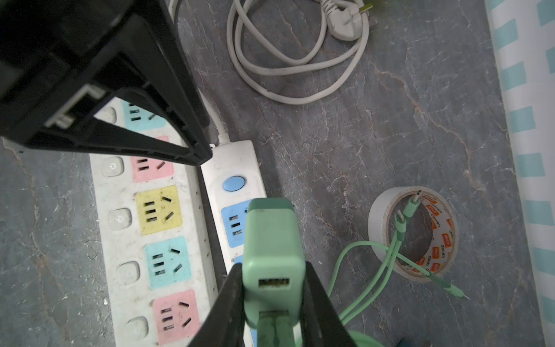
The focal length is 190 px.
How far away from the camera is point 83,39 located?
6.3 cm

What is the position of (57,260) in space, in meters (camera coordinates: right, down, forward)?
(-0.201, 0.080, 0.181)

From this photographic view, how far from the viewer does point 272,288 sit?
0.275 feet

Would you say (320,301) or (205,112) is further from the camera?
(205,112)

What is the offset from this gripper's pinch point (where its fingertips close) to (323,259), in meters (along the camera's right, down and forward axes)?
(0.054, 0.043, 0.117)

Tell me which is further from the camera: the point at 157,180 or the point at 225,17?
the point at 225,17

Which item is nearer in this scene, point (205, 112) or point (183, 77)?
point (183, 77)

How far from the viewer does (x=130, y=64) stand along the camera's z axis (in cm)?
7.8

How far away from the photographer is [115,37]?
0.066m

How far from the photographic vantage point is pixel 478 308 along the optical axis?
231mm

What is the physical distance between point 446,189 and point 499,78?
19.7cm

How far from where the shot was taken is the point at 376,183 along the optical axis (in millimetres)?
229

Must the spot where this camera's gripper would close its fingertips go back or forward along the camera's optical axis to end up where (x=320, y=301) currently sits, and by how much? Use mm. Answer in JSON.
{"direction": "back", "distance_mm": 24}

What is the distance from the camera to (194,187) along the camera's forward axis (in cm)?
18.0

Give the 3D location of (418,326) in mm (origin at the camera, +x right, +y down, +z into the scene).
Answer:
(165, 167, 219)

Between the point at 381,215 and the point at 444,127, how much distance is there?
5.77 inches

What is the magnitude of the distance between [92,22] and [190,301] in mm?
182

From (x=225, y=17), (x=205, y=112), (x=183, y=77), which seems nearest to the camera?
(x=183, y=77)

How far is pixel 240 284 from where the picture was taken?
0.082 metres

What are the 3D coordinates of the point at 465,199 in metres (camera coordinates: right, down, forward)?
(0.239, 0.037, 0.241)

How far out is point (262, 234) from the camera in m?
0.095

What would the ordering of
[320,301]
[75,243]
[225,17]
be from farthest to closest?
[225,17] > [75,243] > [320,301]

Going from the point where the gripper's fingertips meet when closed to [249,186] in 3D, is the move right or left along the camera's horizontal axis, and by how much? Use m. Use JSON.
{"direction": "left", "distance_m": 0.023}

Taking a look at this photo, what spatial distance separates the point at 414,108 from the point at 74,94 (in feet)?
1.009

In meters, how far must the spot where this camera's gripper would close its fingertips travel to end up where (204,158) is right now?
0.089

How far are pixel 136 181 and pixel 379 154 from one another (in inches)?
10.09

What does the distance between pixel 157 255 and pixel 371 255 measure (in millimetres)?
218
